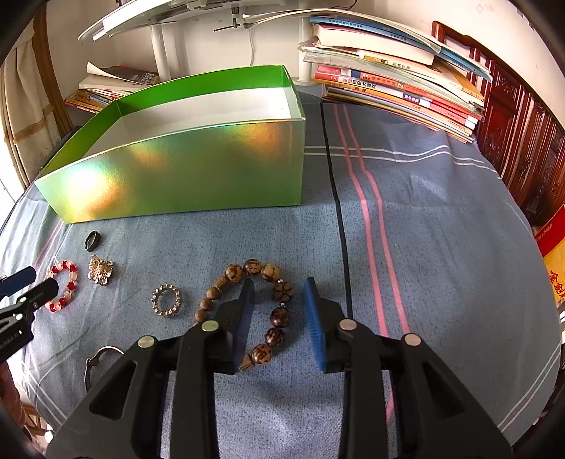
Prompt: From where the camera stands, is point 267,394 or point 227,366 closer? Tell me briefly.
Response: Of the two, point 267,394 and point 227,366, the one nearest the camera is point 227,366.

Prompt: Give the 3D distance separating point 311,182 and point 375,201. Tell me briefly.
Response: The estimated distance from point 375,201 to point 311,182 is 5.9 cm.

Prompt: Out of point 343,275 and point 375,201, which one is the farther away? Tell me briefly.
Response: Comparing point 343,275 with point 375,201, the object at greater depth is point 375,201.

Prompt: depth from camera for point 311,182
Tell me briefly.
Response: The distance from the camera to point 311,182 is 19.1 cm.

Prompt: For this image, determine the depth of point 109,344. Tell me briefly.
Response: The distance from the camera to point 109,344 is 10.2 cm.

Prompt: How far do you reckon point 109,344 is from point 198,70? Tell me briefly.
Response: Measured in 3D, the distance from point 109,344 to point 198,70 is 62.8 cm.

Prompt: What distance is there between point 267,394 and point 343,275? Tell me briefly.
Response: Going straight from point 267,394 to point 343,275 covers 8.7 cm.

